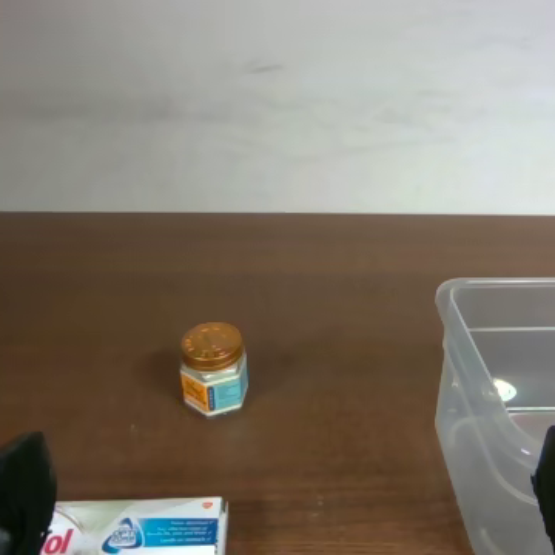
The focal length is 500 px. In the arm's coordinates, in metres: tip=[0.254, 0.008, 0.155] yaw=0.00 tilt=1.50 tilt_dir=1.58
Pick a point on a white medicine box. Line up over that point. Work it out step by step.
White medicine box: pixel (137, 529)
Where the gripper would land: below the image
Error right in the image ≈ -0.073 m
Error up in the image ≈ 0.073 m
Image right, in the arm's axes = (cos(yaw), sin(yaw)) = (cos(0.00), sin(0.00)) = (1.000, 0.000)
Image up, in the arm's axes = (-sin(yaw), cos(yaw)) = (0.000, 1.000)
Move = error right · image right + error up · image up = -0.073 · (1.000, 0.000) + 0.073 · (0.000, 1.000) = (-0.073, 0.073) m
New position = tip + move = (0.254, 0.008) + (-0.073, 0.073) = (0.181, 0.081) m
Distance to move = √((-0.073)² + 0.073²) = 0.103 m
Already lined up (within 0.02 m)? 0.103 ≥ 0.02, so no
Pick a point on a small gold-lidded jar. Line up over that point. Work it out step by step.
Small gold-lidded jar: pixel (215, 367)
Where the gripper would land: below the image
Error right in the image ≈ -0.054 m
Error up in the image ≈ 0.182 m
Image right, in the arm's axes = (cos(yaw), sin(yaw)) = (cos(0.00), sin(0.00)) = (1.000, 0.000)
Image up, in the arm's axes = (-sin(yaw), cos(yaw)) = (0.000, 1.000)
Move = error right · image right + error up · image up = -0.054 · (1.000, 0.000) + 0.182 · (0.000, 1.000) = (-0.054, 0.182) m
New position = tip + move = (0.254, 0.008) + (-0.054, 0.182) = (0.200, 0.190) m
Distance to move = √((-0.054)² + 0.182²) = 0.190 m
Already lined up (within 0.02 m)? 0.190 ≥ 0.02, so no
